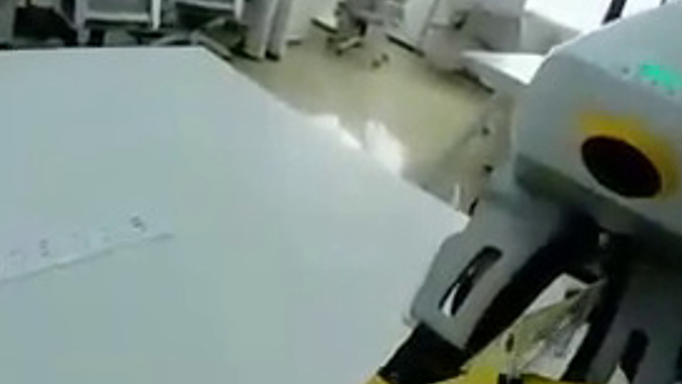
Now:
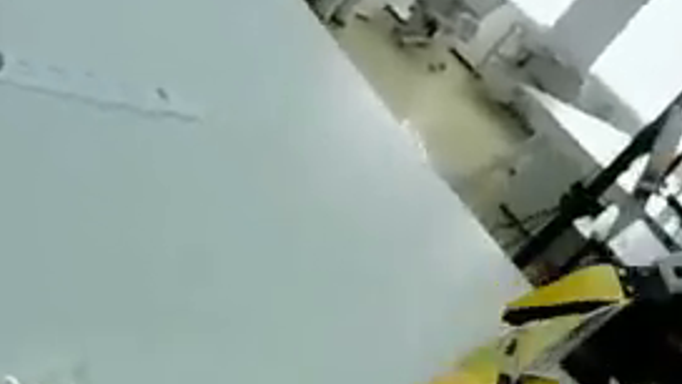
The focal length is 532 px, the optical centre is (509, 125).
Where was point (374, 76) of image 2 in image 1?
[321, 99]
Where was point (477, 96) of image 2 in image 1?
[428, 73]
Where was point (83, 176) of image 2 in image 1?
[105, 328]
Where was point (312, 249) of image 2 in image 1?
[316, 303]
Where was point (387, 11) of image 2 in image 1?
[315, 25]
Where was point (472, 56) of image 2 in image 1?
[409, 37]
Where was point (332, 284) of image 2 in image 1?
[345, 327]
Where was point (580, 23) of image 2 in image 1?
out of view
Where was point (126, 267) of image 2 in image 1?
out of view
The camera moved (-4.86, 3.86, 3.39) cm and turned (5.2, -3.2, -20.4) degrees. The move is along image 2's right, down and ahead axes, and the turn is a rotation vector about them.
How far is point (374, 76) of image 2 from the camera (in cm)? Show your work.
In image 1: (321, 99)
Lens distortion: too large to triangulate
Estimated depth ≈ 364.5 cm
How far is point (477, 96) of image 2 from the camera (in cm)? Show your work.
In image 1: (428, 73)
Lens distortion: small
With the camera's turn undone = (428, 73) rotated by (-5.2, 3.2, 20.4) degrees = (472, 101)
Parallax in x = 472 - 477 = -5 px, too small to triangulate
Estimated depth ≈ 517.1 cm
